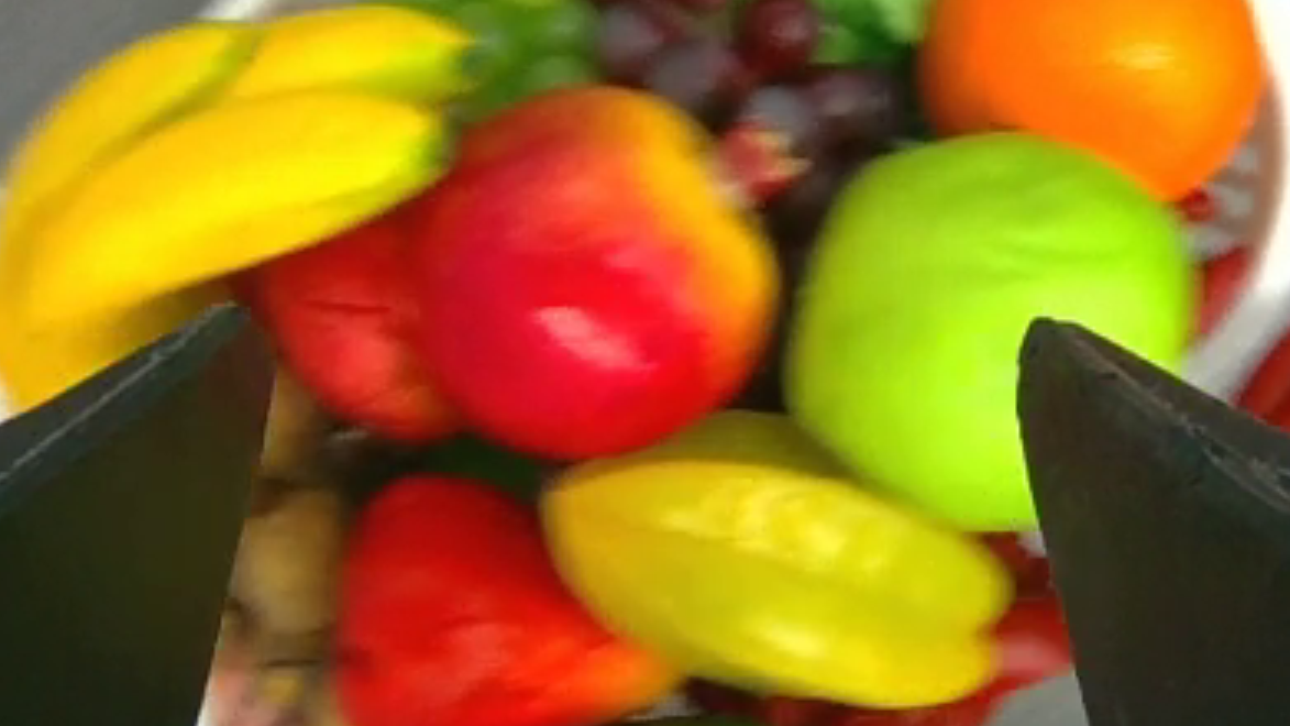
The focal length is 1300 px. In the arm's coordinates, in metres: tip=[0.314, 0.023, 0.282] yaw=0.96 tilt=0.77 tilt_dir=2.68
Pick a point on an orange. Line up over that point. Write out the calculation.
Orange: pixel (1093, 28)
Going straight down, the gripper lands at: (728, 214)
Error right in the image ≈ 0.075 m
Error up in the image ≈ 0.036 m
Image right, in the arm's axes = (cos(yaw), sin(yaw)) = (cos(0.96), sin(0.96)) = (0.574, 0.819)
Image up, in the arm's axes = (-sin(yaw), cos(yaw)) = (-0.819, 0.574)
Move = error right × image right + error up × image up = 0.075 × (0.574, 0.819) + 0.036 × (-0.819, 0.574) = (0.014, 0.082) m
New position = tip + move = (0.314, 0.023) + (0.014, 0.082) = (0.328, 0.105) m
Distance to move = √(0.014² + 0.082²) = 0.083 m
Already lined up (within 0.02 m)? 0.083 ≥ 0.02, so no
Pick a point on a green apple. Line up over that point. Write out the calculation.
Green apple: pixel (971, 239)
Going straight down, the gripper lands at: (728, 214)
Error right in the image ≈ 0.046 m
Error up in the image ≈ -0.002 m
Image right, in the arm's axes = (cos(yaw), sin(yaw)) = (cos(0.96), sin(0.96)) = (0.574, 0.819)
Image up, in the arm's axes = (-sin(yaw), cos(yaw)) = (-0.819, 0.574)
Move = error right × image right + error up × image up = 0.046 × (0.574, 0.819) + (-0.002) × (-0.819, 0.574) = (0.028, 0.037) m
New position = tip + move = (0.314, 0.023) + (0.028, 0.037) = (0.342, 0.060) m
Distance to move = √(0.028² + 0.037²) = 0.046 m
Already lined up (within 0.02 m)? 0.046 ≥ 0.02, so no
